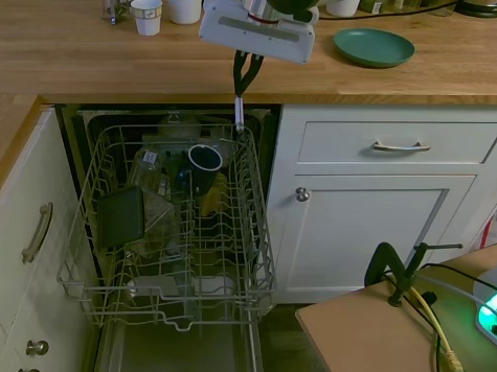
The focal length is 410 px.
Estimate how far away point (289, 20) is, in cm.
67.1
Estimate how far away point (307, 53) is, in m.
0.715
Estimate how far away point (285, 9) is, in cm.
54.3
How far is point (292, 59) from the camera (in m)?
0.727
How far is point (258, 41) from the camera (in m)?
0.717
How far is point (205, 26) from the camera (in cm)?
71.5
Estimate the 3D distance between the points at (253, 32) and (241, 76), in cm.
9.1
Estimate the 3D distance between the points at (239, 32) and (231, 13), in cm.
3.7
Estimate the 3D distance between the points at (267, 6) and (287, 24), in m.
0.051
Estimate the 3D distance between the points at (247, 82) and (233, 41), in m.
0.088
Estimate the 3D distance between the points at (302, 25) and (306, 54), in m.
0.056
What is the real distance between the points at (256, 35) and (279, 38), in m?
0.040
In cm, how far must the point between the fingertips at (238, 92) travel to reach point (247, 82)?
3.7
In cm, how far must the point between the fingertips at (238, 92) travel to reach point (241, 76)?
4.3
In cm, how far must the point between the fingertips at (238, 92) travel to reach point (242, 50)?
9.4
